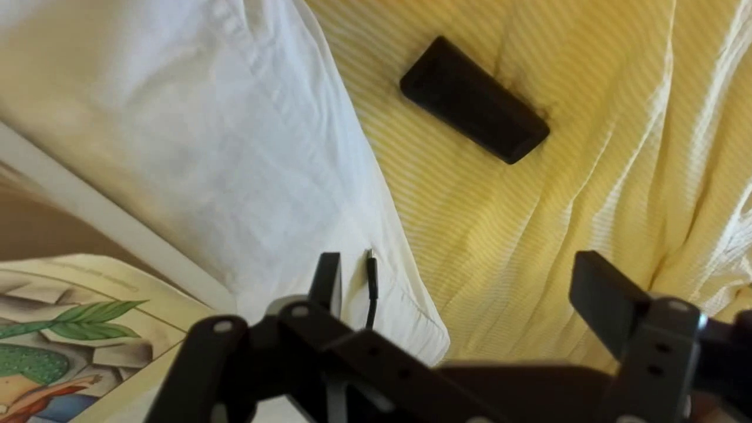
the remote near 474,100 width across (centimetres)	5.3
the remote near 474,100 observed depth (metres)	0.370
